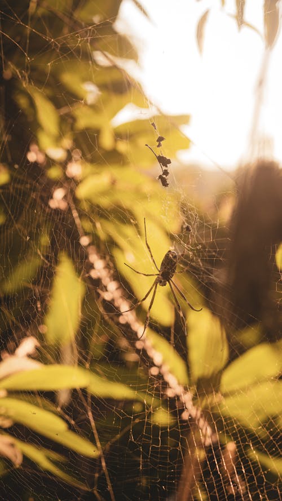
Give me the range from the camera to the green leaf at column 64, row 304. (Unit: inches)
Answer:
~13.0 inches
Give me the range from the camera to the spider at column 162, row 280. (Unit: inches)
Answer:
~13.3 inches
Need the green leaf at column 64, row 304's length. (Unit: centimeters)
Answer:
~7.6 centimeters
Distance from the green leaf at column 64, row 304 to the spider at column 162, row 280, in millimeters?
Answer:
~91 millimeters
